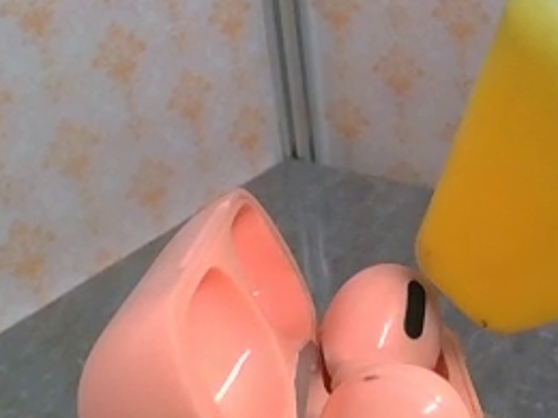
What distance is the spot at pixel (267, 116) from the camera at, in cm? That's 93.4 cm.
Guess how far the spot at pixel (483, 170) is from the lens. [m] Somewhere near 0.085 m.
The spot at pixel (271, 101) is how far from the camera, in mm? 936 mm, roughly.
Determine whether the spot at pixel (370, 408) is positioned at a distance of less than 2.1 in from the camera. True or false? False
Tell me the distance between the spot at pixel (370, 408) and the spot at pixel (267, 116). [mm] About 871 mm apart.
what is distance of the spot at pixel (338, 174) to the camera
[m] That's 0.877 m.
